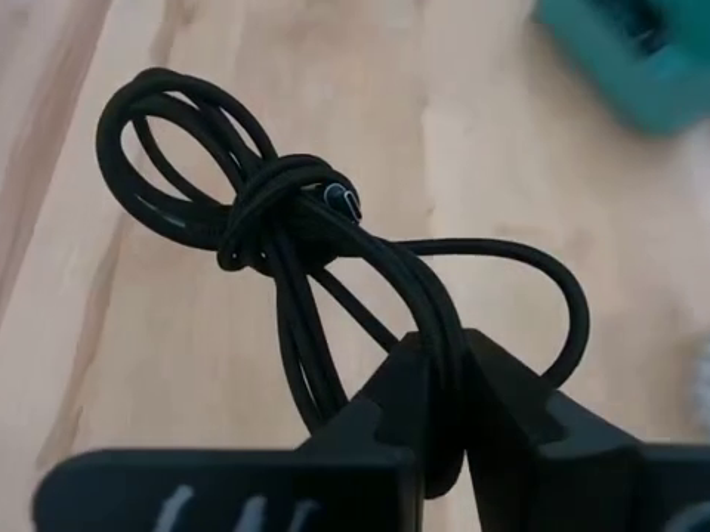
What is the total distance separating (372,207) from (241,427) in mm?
153

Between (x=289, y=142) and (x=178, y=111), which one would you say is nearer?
(x=178, y=111)

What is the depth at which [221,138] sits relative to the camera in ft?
0.405

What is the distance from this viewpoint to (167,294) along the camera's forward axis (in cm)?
26.5

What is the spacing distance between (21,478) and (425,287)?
22.0 centimetres

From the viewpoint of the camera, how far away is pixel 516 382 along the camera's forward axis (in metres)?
0.076

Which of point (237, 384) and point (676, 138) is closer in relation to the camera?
point (237, 384)

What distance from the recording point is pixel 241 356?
257 millimetres

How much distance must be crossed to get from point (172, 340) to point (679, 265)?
0.343 meters

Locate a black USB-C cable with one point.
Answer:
(312,243)

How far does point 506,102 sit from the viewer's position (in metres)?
0.372

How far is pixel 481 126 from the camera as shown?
35.7cm

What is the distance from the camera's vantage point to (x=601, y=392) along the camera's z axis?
0.279 meters

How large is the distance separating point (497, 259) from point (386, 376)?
0.246m

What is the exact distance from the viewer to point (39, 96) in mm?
305

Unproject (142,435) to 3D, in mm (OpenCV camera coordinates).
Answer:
(-101, 81, 234)

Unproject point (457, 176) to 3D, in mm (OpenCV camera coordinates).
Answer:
(73, -63, 332)

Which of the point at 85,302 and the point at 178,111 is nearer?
the point at 178,111
